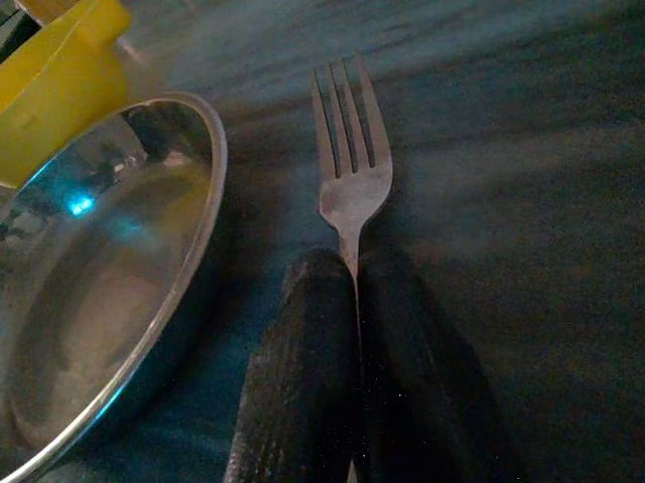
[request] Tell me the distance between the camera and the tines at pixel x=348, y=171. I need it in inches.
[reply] 4.8 inches
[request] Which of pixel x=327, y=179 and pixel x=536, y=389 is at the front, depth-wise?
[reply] pixel x=536, y=389
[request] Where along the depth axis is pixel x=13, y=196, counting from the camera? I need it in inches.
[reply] 7.7 inches
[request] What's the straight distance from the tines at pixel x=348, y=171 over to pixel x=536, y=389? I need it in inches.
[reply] 2.9 inches
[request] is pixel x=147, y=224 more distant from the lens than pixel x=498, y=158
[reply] yes
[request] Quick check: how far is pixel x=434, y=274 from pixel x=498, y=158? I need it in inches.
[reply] 1.5 inches
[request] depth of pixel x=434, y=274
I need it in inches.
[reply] 4.0 inches
